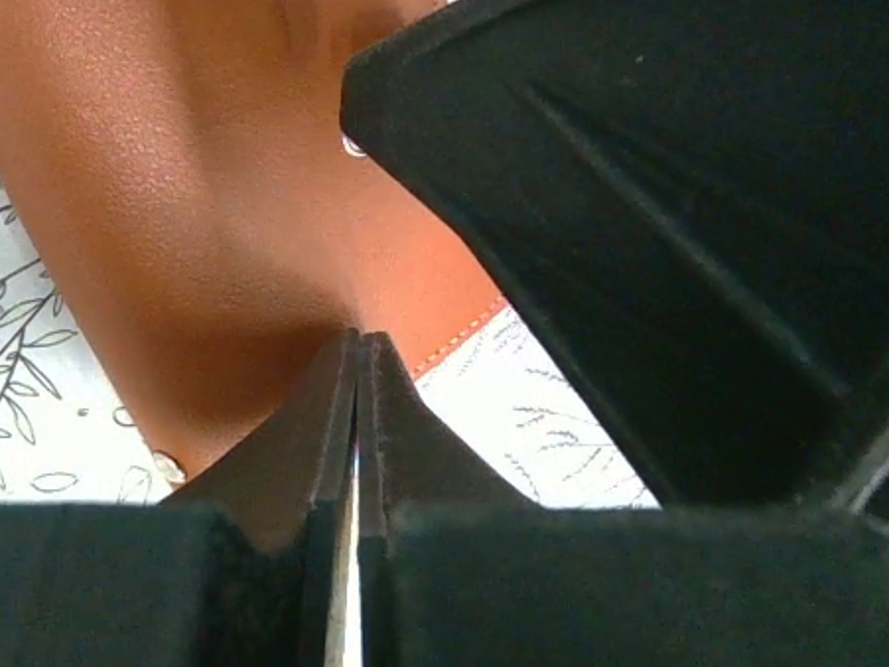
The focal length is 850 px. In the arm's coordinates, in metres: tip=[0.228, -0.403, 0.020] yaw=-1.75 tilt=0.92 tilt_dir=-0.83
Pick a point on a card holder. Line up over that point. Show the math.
Card holder: pixel (162, 113)
Where the gripper would land: (301, 323)
Gap right in the image ≈ -0.036 m
Gap up in the image ≈ 0.041 m
Image right, in the arm's axes = (cos(yaw), sin(yaw)) = (cos(-1.75), sin(-1.75)) = (-0.178, -0.984)
Image up, in the arm's axes = (-sin(yaw), cos(yaw)) = (0.984, -0.178)
Move = gap right × image right + gap up × image up = -0.036 × (-0.178, -0.984) + 0.041 × (0.984, -0.178) = (0.047, 0.028) m
Goal = tip + move = (0.228, -0.403) + (0.047, 0.028) = (0.275, -0.375) m
Length of the move = √(0.047² + 0.028²) = 0.055 m
Lined up before moving (within 0.02 m)? 0.055 ≥ 0.02, so no
